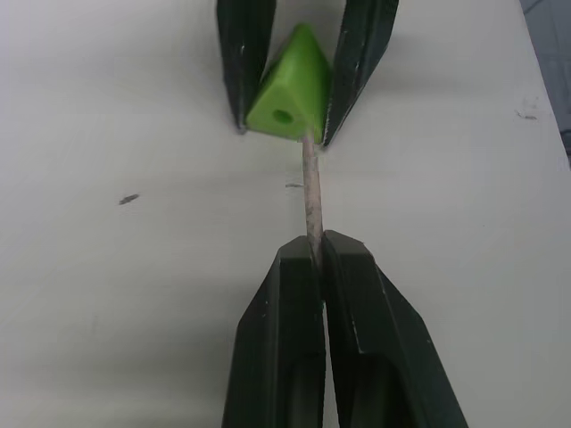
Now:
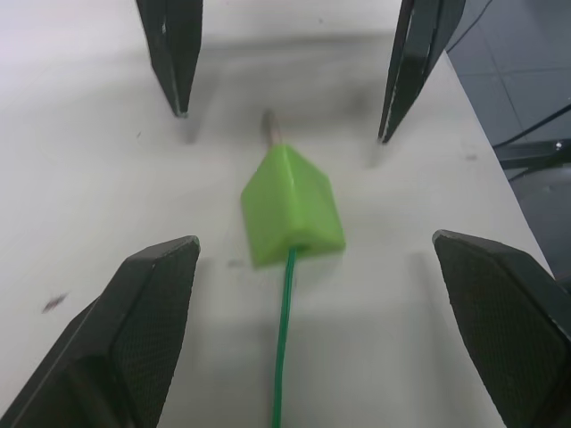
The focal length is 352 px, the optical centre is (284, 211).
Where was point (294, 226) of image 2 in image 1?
moved
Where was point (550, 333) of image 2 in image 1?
on the gripper
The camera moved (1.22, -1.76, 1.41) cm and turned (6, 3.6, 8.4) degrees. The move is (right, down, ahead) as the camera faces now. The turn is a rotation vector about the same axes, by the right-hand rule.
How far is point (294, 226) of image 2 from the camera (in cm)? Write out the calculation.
Same point in image 1: it moved, so can't triangulate
Depth by eye ≈ 10.0 cm
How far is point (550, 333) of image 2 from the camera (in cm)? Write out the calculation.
Same point in image 1: it moves with the camera, so can't triangulate
Depth by eye ≈ 5.8 cm
